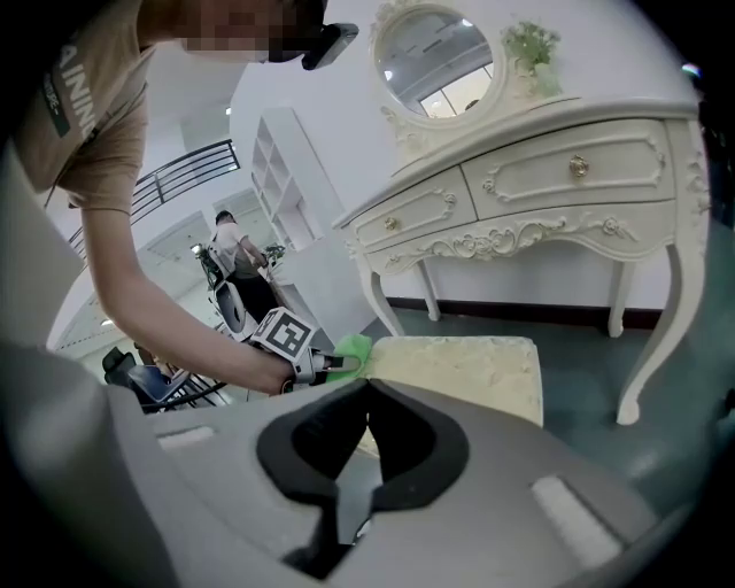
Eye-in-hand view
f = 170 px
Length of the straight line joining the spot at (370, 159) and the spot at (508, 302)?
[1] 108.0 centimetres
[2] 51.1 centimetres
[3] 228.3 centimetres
[1] 108.0 centimetres

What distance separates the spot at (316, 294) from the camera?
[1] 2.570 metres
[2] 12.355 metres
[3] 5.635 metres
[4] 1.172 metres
[4] 1.172 metres

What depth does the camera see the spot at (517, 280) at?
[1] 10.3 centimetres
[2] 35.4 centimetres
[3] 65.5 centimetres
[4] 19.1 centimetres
[3] 65.5 centimetres

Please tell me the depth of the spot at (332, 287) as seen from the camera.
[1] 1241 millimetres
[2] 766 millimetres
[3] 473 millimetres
[1] 1241 millimetres

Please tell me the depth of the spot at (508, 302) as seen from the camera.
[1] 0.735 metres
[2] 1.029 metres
[1] 0.735 metres

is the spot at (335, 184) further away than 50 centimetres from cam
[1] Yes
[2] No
[1] Yes

